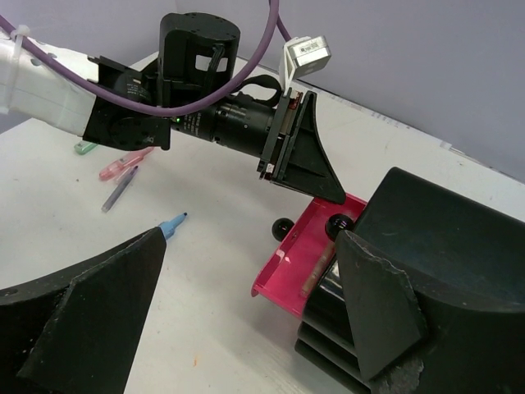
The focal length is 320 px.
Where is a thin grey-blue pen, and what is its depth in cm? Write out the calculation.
Pixel: (125, 182)
Endpoints: (103, 211), (137, 165)
Apparent span = sqrt((137 - 103)^2 + (211 - 165)^2) = 57 px
Real span: about 10.6 cm
Distance from the camera = focal length * real span / apparent span = 320 * 10.6 / 57 = 59.5 cm
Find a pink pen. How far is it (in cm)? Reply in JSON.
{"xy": [128, 160], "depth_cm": 59.5}
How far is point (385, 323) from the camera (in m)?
0.09
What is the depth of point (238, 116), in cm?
32.6
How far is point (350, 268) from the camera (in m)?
0.13
